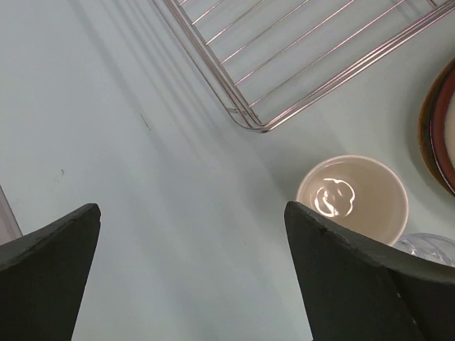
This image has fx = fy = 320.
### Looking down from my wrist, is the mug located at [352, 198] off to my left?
No.

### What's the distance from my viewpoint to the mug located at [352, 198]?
Roughly 31.6 centimeters.

